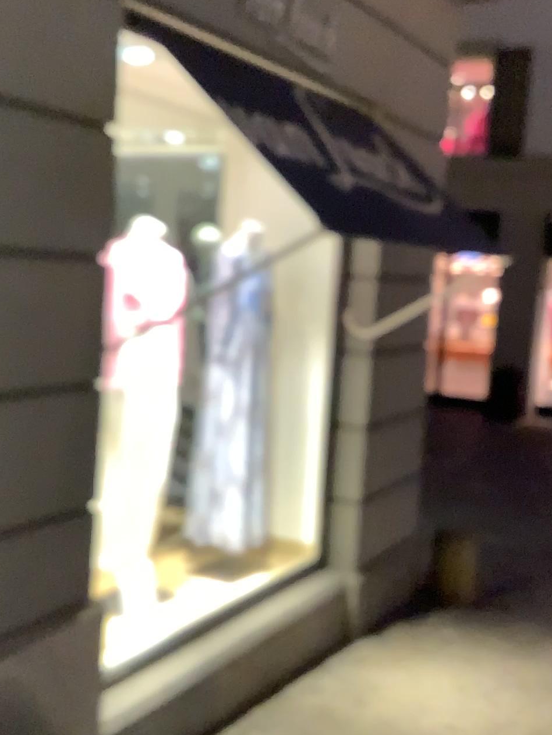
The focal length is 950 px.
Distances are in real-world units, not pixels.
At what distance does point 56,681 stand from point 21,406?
89 centimetres

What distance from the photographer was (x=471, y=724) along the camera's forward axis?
4.17 m

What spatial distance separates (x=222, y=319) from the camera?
15.2 ft

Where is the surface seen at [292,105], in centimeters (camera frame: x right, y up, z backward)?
(6, 103, -371)

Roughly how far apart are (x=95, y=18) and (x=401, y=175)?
192 centimetres

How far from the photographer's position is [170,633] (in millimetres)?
3938

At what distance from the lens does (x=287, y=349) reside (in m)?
4.92

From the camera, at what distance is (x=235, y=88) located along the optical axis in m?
3.40

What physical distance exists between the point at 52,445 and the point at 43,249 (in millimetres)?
598

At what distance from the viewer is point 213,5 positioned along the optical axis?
3383 millimetres

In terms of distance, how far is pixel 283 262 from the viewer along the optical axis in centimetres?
487

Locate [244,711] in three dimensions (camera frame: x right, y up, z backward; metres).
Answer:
(-0.14, -1.50, -4.16)

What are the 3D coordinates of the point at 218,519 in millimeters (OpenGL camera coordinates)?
(-292, -768, -4794)

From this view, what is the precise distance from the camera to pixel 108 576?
3.76m

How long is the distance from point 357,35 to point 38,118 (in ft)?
7.69

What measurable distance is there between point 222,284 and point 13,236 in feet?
6.76

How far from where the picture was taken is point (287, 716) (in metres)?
4.13
